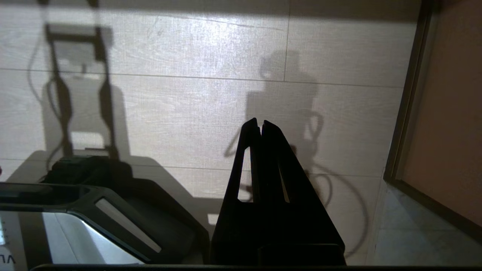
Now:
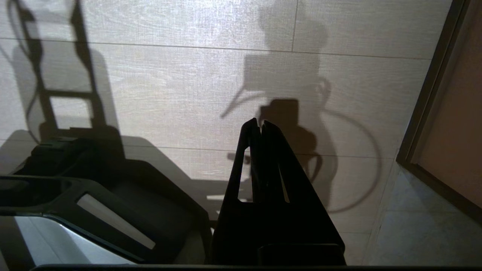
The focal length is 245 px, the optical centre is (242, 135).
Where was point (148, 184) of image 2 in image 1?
[152, 202]
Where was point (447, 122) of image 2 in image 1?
[422, 140]
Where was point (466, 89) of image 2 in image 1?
[433, 111]
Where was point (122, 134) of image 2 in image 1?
[132, 154]
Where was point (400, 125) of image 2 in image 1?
[383, 145]
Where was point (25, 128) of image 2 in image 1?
[44, 149]
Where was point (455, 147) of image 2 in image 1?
[430, 161]
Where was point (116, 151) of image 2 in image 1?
[125, 171]
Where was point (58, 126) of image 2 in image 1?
[74, 148]
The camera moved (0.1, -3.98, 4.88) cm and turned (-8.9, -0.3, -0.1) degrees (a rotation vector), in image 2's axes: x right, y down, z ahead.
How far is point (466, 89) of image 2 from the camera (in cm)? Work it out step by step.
Match in image 1: (433, 111)
Lens distortion: small
Corrected for the turn = (433, 111) rotated by (8.9, 0.3, 0.1) degrees = (441, 72)
Parallax in x = 441 - 466 = -25 px
Pixels from centre = 441 - 242 = 199 px
Depth = (focal length × move right - pixels from centre × move ahead) / parallax = (245 × 0.1 - 199 × 4.88) / (-25) = (24.5 - 971.12) / (-25) = -946.62 / (-25) = 37.9 cm
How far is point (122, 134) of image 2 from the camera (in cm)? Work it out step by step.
Match in image 1: (132, 154)
Lens distortion: small
Corrected for the turn = (132, 154) rotated by (8.9, 0.3, 0.1) degrees = (134, 116)
Parallax in y = 116 - 134 = -18 px
Pixels from centre = 116 - 135 = -19 px
Depth = (focal length × move down - pixels from centre × move ahead) / parallax = (245 × (-3.98) - (-19) × 4.88) / (-18) = (-975.1 - (-92.72)) / (-18) = -882.38 / (-18) = 49.0 cm
